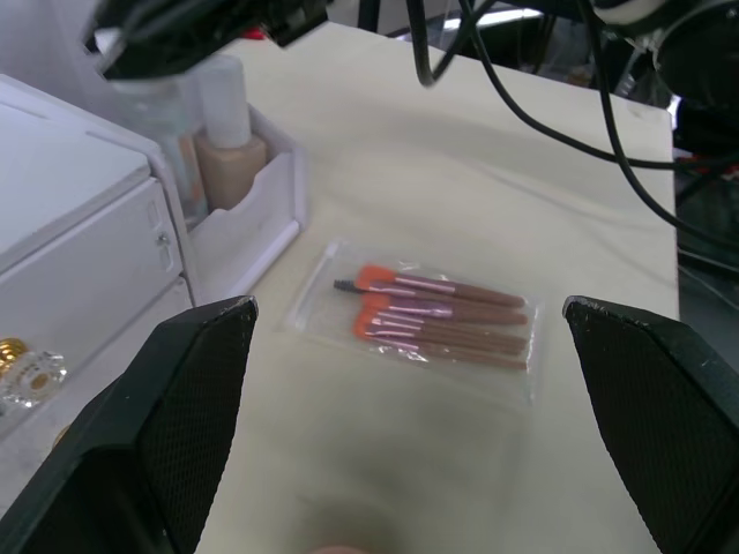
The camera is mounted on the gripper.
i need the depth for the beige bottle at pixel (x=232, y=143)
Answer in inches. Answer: 10.3 in.
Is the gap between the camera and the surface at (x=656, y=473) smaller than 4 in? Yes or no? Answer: Yes.
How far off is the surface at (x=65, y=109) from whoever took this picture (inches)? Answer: 7.2 in.
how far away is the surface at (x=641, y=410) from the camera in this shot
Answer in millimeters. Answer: 74 mm.
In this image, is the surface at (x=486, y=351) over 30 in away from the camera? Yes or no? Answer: No.
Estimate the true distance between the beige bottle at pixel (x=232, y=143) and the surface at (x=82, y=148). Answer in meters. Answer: 0.095 m.
